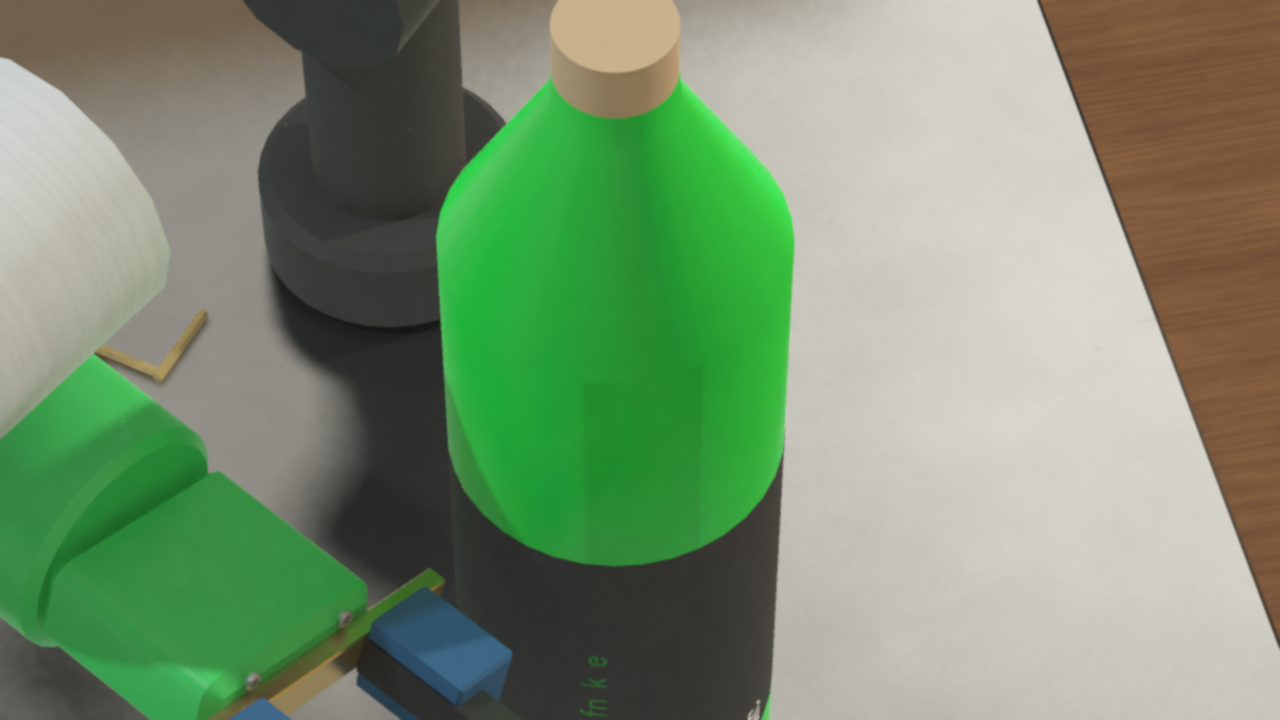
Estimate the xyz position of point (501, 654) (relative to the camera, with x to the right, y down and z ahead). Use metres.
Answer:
(-0.034, 0.073, 1.016)

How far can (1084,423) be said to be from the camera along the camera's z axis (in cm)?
125.7

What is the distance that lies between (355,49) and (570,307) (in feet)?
0.764

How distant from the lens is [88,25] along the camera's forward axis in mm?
1355

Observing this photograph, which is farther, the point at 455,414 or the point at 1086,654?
the point at 1086,654

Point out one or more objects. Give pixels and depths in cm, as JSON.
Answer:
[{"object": "bottle", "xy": [618, 385], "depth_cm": 97.6}]

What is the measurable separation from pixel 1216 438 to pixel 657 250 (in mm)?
1503

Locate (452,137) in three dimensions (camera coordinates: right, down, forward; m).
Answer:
(-0.057, -0.068, 1.247)

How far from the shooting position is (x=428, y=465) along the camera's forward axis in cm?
124.6

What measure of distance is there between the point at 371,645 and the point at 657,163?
15.0cm

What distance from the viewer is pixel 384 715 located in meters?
1.192

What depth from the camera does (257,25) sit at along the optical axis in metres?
1.356

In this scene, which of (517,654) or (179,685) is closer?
(179,685)

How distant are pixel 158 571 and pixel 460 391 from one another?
87mm

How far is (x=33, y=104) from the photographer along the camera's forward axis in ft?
3.144

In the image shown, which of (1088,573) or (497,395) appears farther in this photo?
(1088,573)

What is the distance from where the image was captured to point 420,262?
1.253 m

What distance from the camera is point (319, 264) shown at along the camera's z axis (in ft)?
4.126
